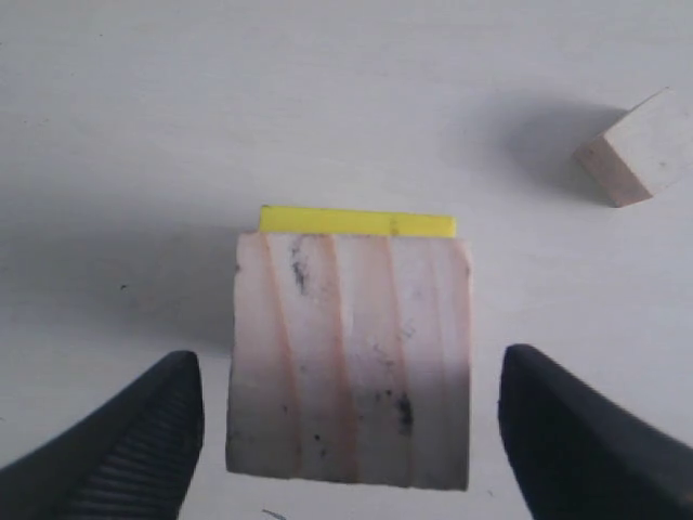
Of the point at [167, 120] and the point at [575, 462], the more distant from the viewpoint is the point at [167, 120].
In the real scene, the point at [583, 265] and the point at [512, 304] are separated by 44 mm, point to point.
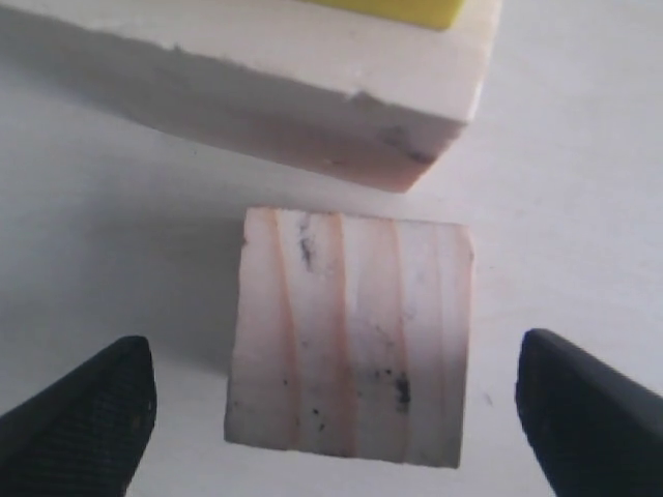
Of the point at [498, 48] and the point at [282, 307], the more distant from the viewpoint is the point at [498, 48].
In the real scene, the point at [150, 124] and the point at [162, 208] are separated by 26 mm, point to point.
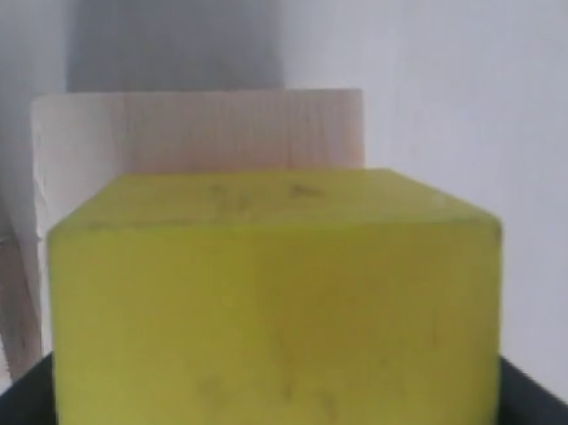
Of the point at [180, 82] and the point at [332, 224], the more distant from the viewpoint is the point at [180, 82].
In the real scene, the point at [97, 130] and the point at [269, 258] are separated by 81 mm, point to point.
